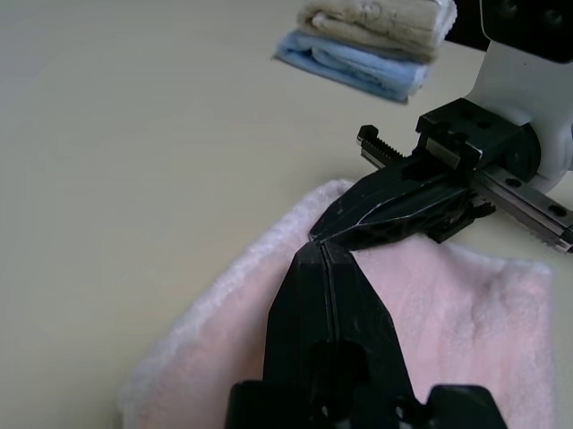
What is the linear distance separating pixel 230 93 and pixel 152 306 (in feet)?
0.81

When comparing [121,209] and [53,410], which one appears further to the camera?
[121,209]

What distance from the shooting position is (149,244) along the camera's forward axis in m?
0.21

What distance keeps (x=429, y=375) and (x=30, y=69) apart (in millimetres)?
413

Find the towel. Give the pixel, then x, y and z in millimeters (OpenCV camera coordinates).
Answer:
(466, 305), at (87, 42, 170)

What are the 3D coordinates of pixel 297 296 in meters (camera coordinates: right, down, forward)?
(0.003, 0.020, 0.090)

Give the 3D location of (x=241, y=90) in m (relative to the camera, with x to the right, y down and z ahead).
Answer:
(-0.047, -0.133, 0.363)

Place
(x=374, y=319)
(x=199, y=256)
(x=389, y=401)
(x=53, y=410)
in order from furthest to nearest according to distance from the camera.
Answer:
(x=199, y=256) → (x=53, y=410) → (x=374, y=319) → (x=389, y=401)

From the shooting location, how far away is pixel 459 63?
1.739ft

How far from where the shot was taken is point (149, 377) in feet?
0.45

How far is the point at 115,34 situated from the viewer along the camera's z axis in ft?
1.39

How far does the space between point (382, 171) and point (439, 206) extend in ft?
0.10

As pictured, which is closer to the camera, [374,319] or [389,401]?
[389,401]

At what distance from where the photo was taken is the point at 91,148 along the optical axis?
26.1cm

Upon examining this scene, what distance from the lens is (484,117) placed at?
181mm

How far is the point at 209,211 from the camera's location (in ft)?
0.76

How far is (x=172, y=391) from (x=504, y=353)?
14.1 cm

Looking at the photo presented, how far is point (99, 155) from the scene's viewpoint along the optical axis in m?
0.26
